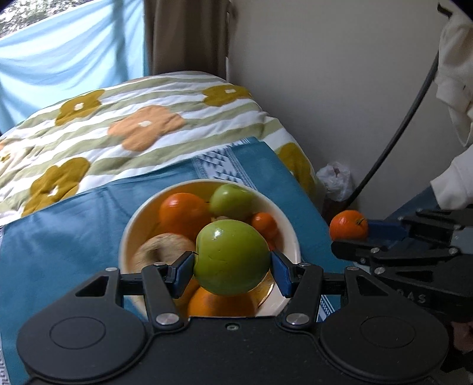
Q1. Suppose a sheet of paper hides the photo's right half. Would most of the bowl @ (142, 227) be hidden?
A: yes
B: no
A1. B: no

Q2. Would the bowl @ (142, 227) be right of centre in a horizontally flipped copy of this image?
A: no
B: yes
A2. B: yes

